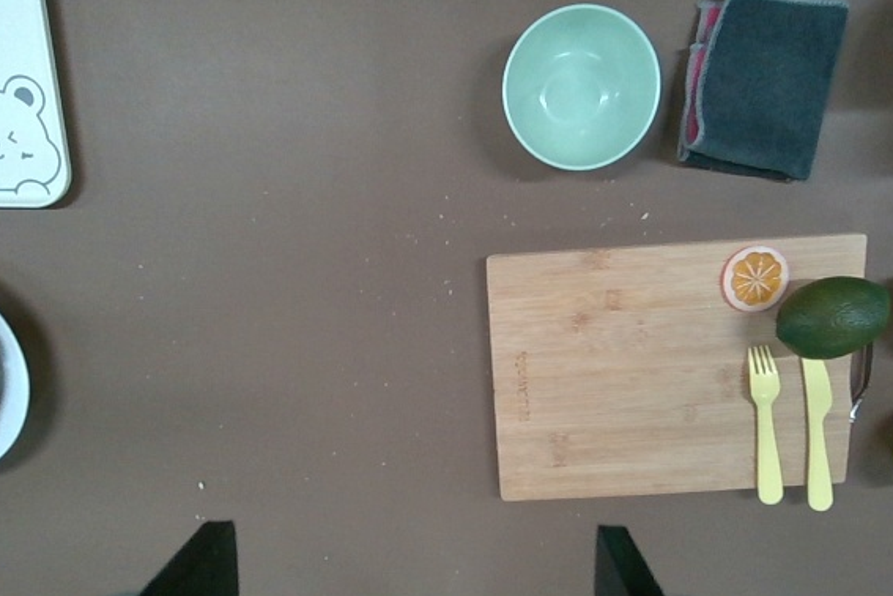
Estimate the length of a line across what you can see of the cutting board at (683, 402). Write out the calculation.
True span ≈ 23.6 cm
Edges: (675, 245), (689, 491)
Span in pixels = √((689 - 675)² + (491 - 245)²) = 246 px
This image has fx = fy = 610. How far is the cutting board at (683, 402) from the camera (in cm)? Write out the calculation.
Depth = focal length · true span / span in pixels = 610 · 23.6 / 246 = 58.5 cm
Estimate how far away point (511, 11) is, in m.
0.501
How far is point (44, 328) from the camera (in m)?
0.580
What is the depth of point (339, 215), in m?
0.545
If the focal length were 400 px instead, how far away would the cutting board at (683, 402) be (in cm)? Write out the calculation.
Depth = focal length · true span / span in pixels = 400 · 23.6 / 246 = 38.4 cm
